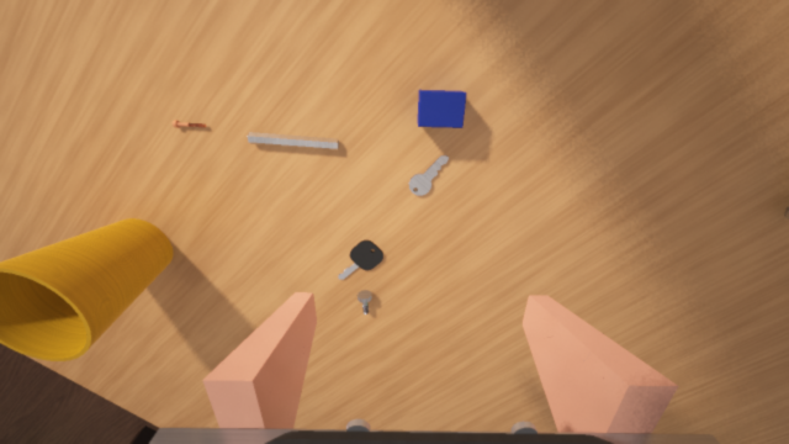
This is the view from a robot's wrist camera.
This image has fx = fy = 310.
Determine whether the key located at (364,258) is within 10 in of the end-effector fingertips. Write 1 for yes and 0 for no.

1

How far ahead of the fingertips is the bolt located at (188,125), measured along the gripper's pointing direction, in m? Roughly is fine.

0.16 m

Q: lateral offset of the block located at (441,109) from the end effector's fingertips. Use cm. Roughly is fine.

2 cm to the right

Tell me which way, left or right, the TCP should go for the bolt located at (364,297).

left

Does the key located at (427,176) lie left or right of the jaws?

right

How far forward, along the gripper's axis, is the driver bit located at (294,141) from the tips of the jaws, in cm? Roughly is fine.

15 cm

